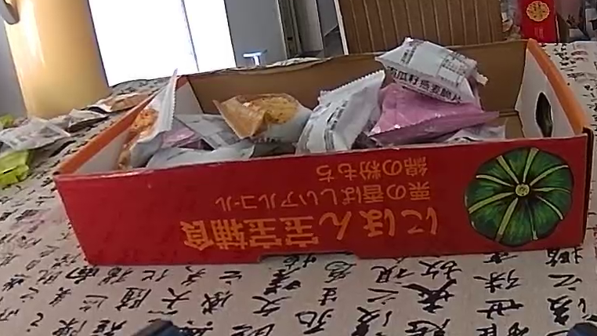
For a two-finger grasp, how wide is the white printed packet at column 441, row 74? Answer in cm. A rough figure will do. 3 centimetres or so.
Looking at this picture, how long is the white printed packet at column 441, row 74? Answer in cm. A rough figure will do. My estimate is 5 centimetres.
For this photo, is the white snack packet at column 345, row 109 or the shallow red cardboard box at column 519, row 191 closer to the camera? The shallow red cardboard box is nearer.
